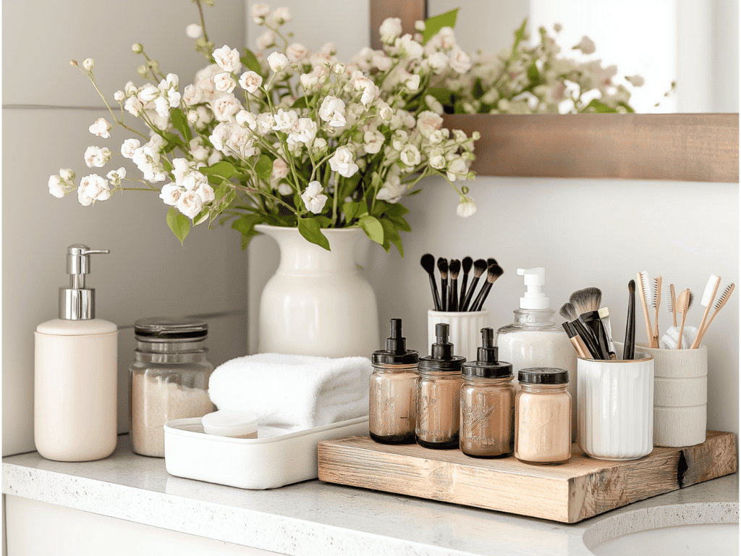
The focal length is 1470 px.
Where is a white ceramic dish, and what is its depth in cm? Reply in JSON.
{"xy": [250, 453], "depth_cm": 121.2}
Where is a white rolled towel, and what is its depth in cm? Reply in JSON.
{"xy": [292, 388], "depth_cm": 126.4}
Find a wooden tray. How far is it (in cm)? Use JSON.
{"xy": [520, 478], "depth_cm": 113.9}
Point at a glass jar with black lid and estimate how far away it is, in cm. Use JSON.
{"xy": [167, 378], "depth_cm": 133.1}
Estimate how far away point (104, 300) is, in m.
1.41
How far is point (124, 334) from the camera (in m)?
1.43
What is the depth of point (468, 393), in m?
1.20
